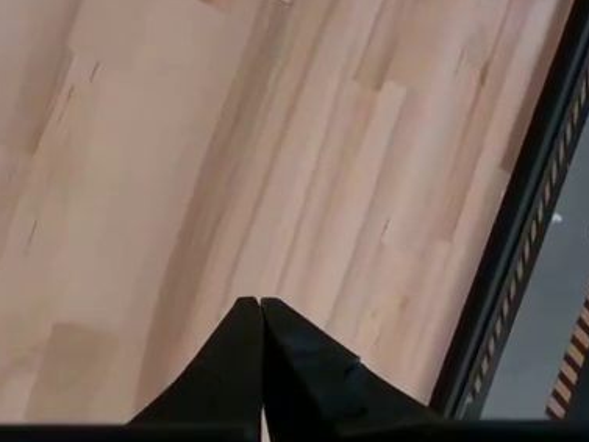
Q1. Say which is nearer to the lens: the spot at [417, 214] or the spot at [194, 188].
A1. The spot at [194, 188]

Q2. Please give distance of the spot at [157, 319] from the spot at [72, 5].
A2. Approx. 22 cm

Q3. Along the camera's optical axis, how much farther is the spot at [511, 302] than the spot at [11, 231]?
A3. Approx. 137 cm

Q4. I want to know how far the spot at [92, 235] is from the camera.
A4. Approx. 34 cm

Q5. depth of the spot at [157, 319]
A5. Approx. 36 cm

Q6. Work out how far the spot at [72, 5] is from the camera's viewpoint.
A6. Approx. 31 cm

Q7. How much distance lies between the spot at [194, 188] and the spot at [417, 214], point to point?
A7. Approx. 20 cm

